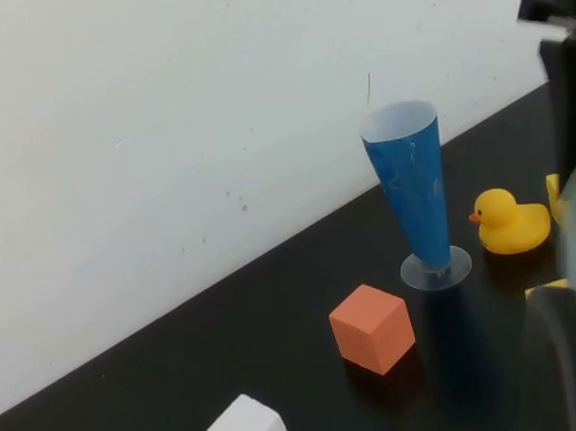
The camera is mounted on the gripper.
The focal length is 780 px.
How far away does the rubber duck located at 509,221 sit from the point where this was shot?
Around 22.7 in.
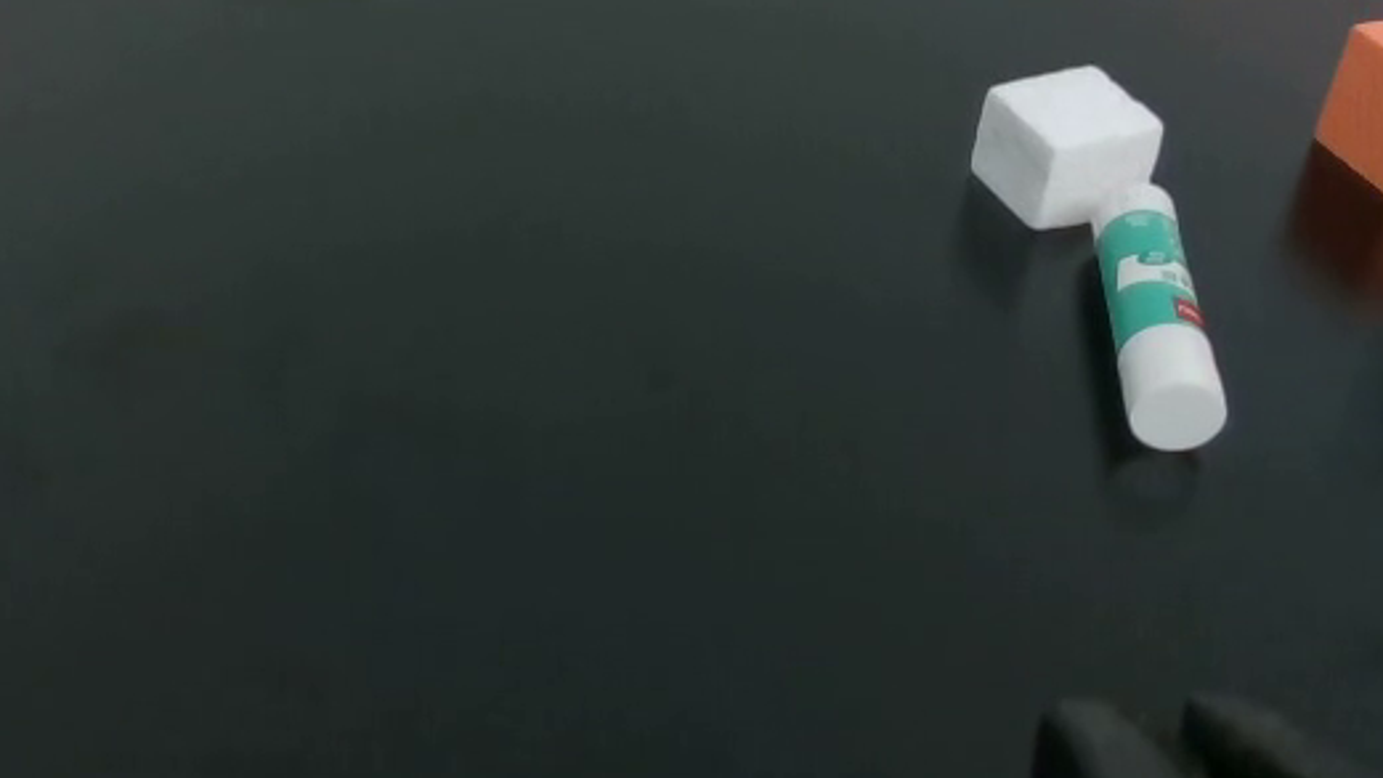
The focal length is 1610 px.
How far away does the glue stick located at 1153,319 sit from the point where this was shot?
Around 15.1 in.
